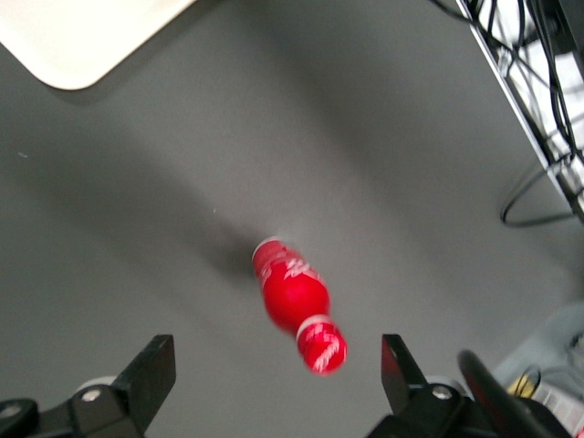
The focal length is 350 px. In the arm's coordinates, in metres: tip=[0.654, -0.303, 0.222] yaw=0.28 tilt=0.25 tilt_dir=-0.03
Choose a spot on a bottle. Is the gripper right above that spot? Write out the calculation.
Bottle: pixel (297, 300)
Spot straight below the gripper: (238, 230)
Offset right in the image ≈ 0.025 m
Offset up in the image ≈ -0.012 m
Image right, in the arm's axes = (cos(yaw), sin(yaw)) = (cos(0.28), sin(0.28)) = (0.961, 0.276)
Image up, in the arm's axes = (-sin(yaw), cos(yaw)) = (-0.276, 0.961)
Move = offset right × image right + offset up × image up = 0.025 × (0.961, 0.276) + (-0.012) × (-0.276, 0.961) = (0.027, -0.005) m
Goal = tip + move = (0.654, -0.303) + (0.027, -0.005) = (0.681, -0.308) m
Length of the move = √(0.027² + (-0.005)²) = 0.027 m
Lined up (within 0.02 m)? 0.027 ≥ 0.02, so no
